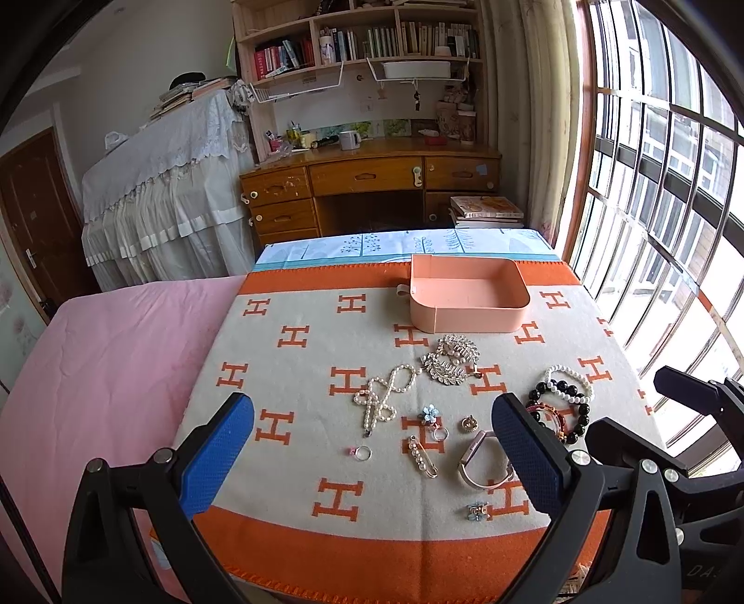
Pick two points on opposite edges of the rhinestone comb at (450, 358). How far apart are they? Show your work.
True size ≈ 5.6 cm
Edge pixels: (436, 346), (468, 374)
Size in the image = √((468 − 436)² + (374 − 346)²) = 43 px
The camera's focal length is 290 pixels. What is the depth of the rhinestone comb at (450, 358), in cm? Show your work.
Distance from the camera = focal length × true size / size in the image = 290 × 5.6 / 43 = 37.8 cm
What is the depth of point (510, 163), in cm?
98.5
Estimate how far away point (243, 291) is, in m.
0.527
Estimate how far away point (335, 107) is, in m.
1.322
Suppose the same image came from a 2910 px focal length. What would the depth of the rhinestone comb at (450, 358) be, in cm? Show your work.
Distance from the camera = focal length × true size / size in the image = 2910 × 5.6 / 43 = 379.0 cm
